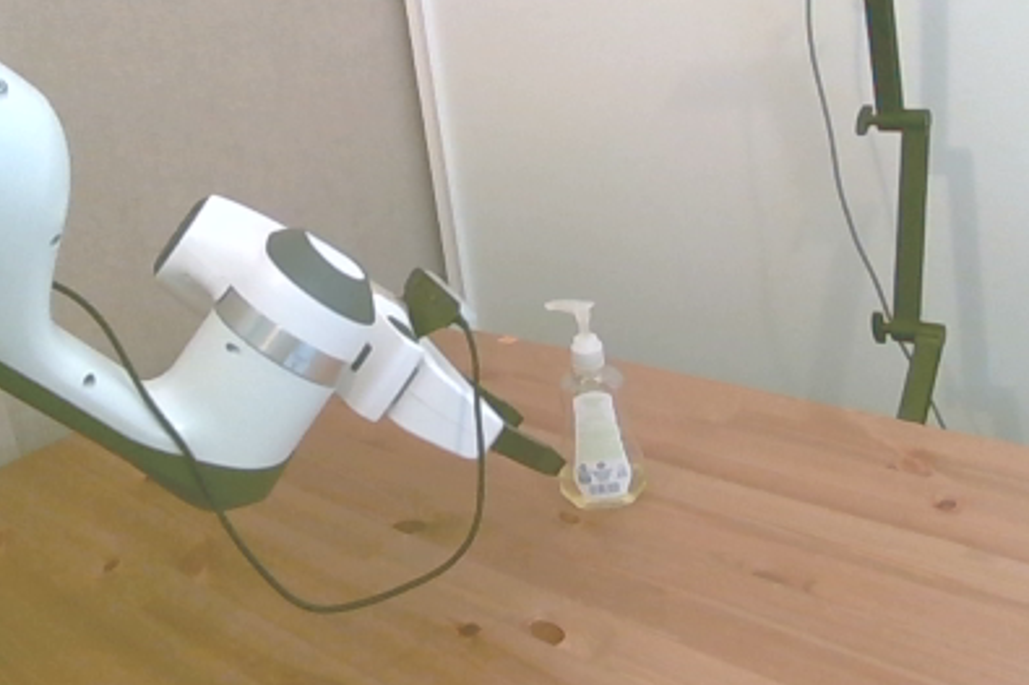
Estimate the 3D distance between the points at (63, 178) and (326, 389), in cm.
22.1
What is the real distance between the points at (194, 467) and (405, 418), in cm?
15.3
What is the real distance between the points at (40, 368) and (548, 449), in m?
0.400
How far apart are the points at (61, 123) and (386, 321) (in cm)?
28.7
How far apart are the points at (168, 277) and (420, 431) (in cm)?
20.3
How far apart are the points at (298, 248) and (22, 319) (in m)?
0.172
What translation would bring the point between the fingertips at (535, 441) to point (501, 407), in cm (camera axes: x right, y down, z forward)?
-2.8, -2.3, 2.8
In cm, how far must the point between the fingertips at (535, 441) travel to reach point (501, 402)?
4.7
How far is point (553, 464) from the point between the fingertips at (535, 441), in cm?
4.9
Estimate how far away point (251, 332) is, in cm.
63.5
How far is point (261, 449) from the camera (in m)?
0.640
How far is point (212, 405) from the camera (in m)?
0.631
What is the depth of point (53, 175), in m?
0.516
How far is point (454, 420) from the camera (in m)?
0.727
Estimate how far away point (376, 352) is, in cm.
73.0
